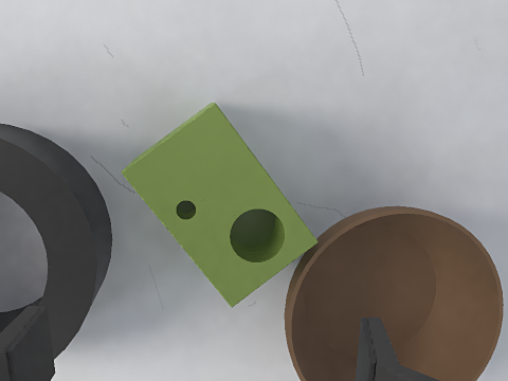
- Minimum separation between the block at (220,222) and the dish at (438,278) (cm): 0.6
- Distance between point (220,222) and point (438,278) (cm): 14.4
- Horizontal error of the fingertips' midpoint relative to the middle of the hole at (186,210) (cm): 2.8
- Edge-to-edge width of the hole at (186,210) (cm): 0.8
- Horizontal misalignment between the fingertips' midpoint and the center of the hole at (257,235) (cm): 2.9
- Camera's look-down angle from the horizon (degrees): 79
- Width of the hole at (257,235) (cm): 2.4
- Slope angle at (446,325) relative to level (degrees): 60
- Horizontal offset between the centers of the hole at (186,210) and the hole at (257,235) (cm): 3.3
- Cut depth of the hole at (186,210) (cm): 1.5
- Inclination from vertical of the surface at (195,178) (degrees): 90
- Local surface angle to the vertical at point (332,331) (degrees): 90
